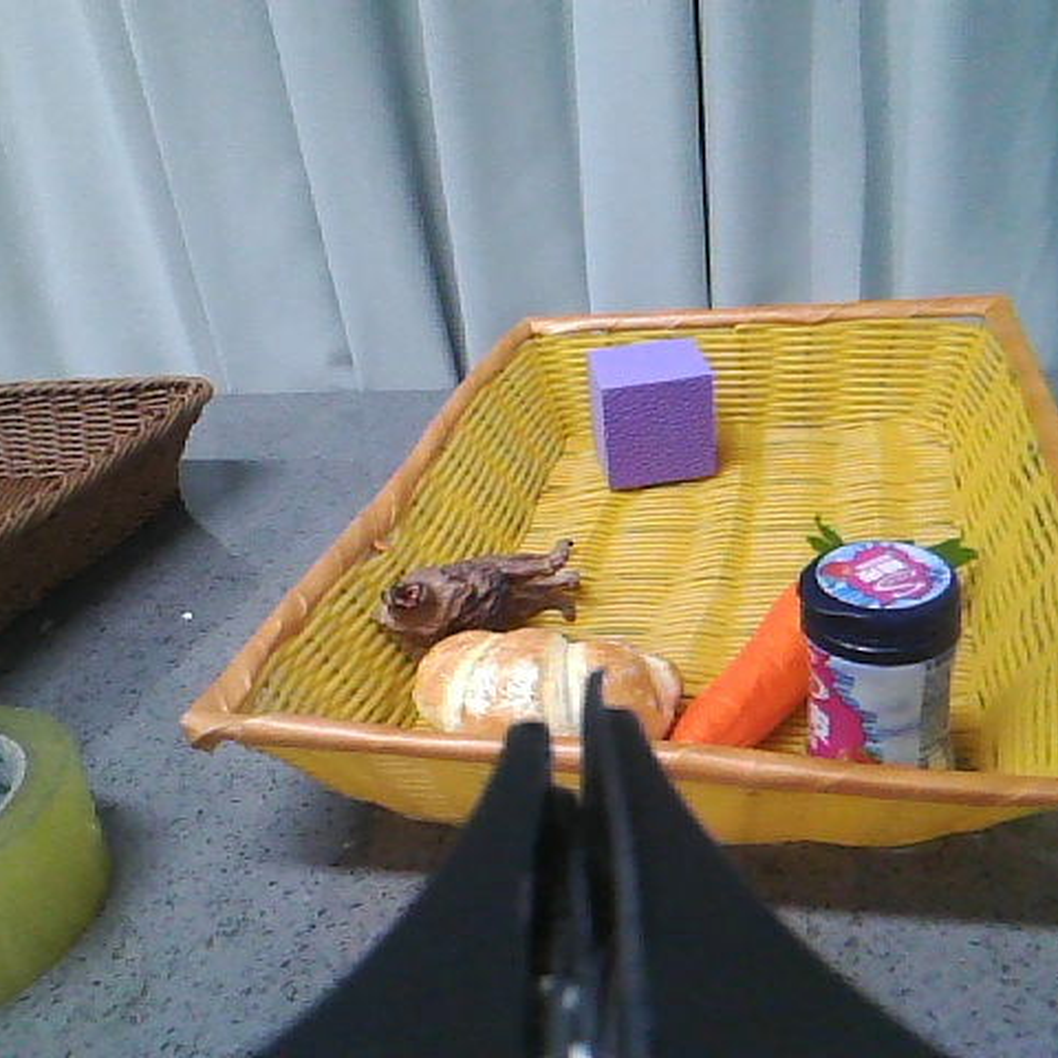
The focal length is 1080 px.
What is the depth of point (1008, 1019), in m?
0.294
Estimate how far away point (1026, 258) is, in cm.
71.1
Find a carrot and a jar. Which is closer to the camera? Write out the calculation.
Carrot: at (761, 688), depth ≈ 38.2 cm
Jar: at (878, 596), depth ≈ 33.1 cm
Compare the depths: 33.1 < 38.2
Closer: jar
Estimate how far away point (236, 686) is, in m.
0.369
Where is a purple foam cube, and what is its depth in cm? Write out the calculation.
Position in the image: (653, 386)
Edges: (647, 343), (661, 481)
Apparent size = √((661 - 647)² + (481 - 343)²) = 139 px
True size ≈ 7.8 cm
Depth = focal length × true size / apparent size = 1080 × 7.8 / 139 = 60.6 cm
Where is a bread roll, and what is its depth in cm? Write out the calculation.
Position in the image: (481, 682)
Edges: (417, 680), (680, 684)
Apparent size = √((680 - 417)² + (684 - 680)²) = 263 px
True size ≈ 9.4 cm
Depth = focal length × true size / apparent size = 1080 × 9.4 / 263 = 38.6 cm
